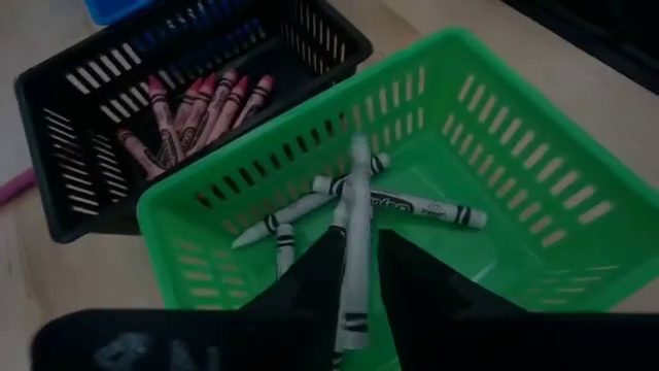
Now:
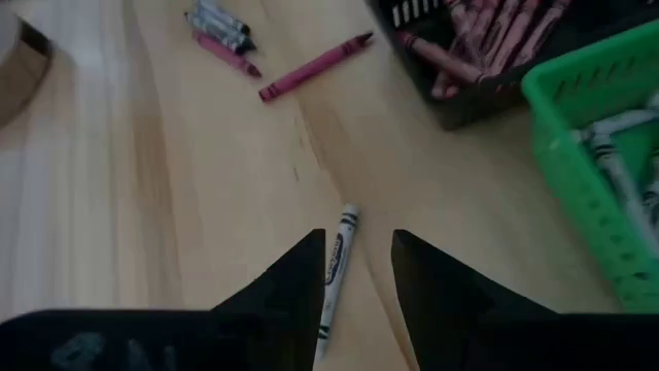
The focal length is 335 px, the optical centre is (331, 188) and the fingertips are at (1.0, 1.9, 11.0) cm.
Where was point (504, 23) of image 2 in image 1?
[212, 111]
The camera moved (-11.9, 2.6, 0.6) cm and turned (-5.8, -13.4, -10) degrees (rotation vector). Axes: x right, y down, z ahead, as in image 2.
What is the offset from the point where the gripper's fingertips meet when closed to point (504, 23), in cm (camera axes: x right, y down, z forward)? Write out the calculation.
Same point in image 1: (212, 111)
Lens distortion: small
Without the rotation = (212, 111) rotated by (5.8, 13.4, 10) degrees = (310, 66)
Parallax in x = 310 - 504 = -194 px
Pixels from centre = 310 - 331 = -21 px
Depth = (focal length * move right - pixels from centre * move ahead) / parallax = (335 * (-11.9) - (-21) * 0.6) / (-194) = (-3986.5 - (-12.6)) / (-194) = -3973.9 / (-194) = 20.5 cm
Right of the camera ~ 10.7 cm
Down from the camera ~ -10.3 cm
Offset = (right, down, depth) - fingertips = (10.7, -10.3, 20.5) - (1.0, 1.9, 11.0) = (9.7, -12.2, 9.5) cm
If I closed now, would that point be between the fingertips? no
